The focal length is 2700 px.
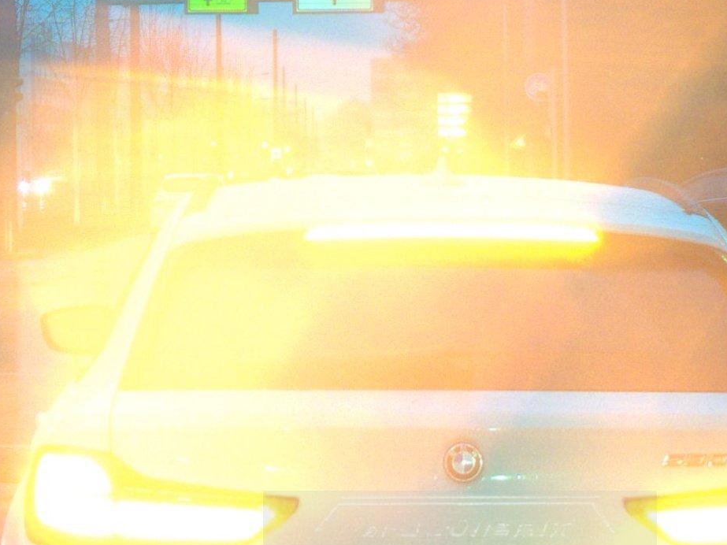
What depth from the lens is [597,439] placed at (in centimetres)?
490

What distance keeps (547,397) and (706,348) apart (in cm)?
30

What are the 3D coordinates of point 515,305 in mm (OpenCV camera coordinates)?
(277, 61, 4914)

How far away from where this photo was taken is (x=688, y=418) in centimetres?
495

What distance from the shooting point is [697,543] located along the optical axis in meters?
4.90

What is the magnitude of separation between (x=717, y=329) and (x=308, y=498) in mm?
798

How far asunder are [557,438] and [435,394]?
233 millimetres

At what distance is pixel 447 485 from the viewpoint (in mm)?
4855

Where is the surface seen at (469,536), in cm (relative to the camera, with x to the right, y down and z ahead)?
(19, 47, 489)

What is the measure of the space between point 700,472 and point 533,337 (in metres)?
0.39

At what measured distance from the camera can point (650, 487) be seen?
192 inches

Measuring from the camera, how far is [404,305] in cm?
492

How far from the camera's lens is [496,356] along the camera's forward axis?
194 inches

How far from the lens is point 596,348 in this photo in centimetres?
490

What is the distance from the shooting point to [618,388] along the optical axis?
4.92 m

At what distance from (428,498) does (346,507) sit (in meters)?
0.15

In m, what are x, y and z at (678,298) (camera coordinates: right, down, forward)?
(0.57, 0.05, 4.90)

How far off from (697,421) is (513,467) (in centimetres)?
34
